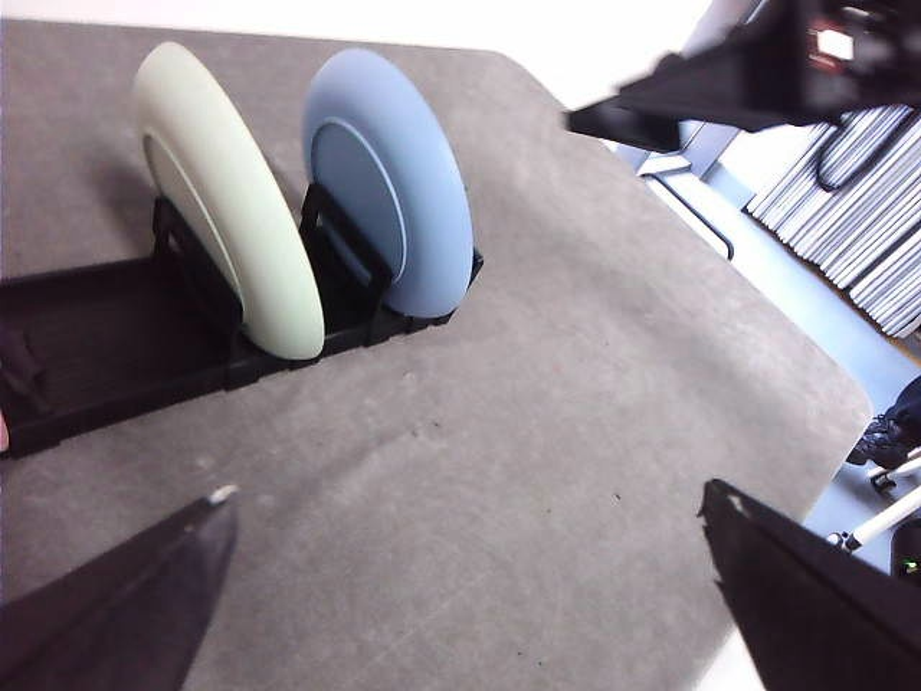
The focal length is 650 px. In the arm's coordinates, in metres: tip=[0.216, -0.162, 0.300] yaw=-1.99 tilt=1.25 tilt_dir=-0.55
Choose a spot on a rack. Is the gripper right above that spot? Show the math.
Rack: at (101, 347)
Where the gripper would land: below the image
Gap right in the image ≈ -0.158 m
Gap up in the image ≈ 0.244 m
Image right, in the arm's axes = (cos(yaw), sin(yaw)) = (cos(-1.99), sin(-1.99)) = (-0.407, -0.913)
Image up, in the arm's axes = (-sin(yaw), cos(yaw)) = (0.913, -0.407)
Move = gap right × image right + gap up × image up = -0.158 × (-0.407, -0.913) + 0.244 × (0.913, -0.407) = (0.287, 0.045) m
New position = tip + move = (0.216, -0.162) + (0.287, 0.045) = (0.503, -0.117) m
Length of the move = √(0.287² + 0.045²) = 0.291 m
Lined up (within 0.02 m)? 0.291 ≥ 0.02, so no
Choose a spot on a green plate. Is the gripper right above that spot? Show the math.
Green plate: at (232, 202)
Where the gripper would land: below the image
Gap right in the image ≈ -0.091 m
Gap up in the image ≈ 0.218 m
Image right, in the arm's axes = (cos(yaw), sin(yaw)) = (cos(-1.99), sin(-1.99)) = (-0.407, -0.913)
Image up, in the arm's axes = (-sin(yaw), cos(yaw)) = (0.913, -0.407)
Move = gap right × image right + gap up × image up = -0.091 × (-0.407, -0.913) + 0.218 × (0.913, -0.407) = (0.236, -0.006) m
New position = tip + move = (0.216, -0.162) + (0.236, -0.006) = (0.452, -0.168) m
Length of the move = √(0.236² + (-0.006)²) = 0.236 m
Lined up (within 0.02 m)? 0.236 ≥ 0.02, so no
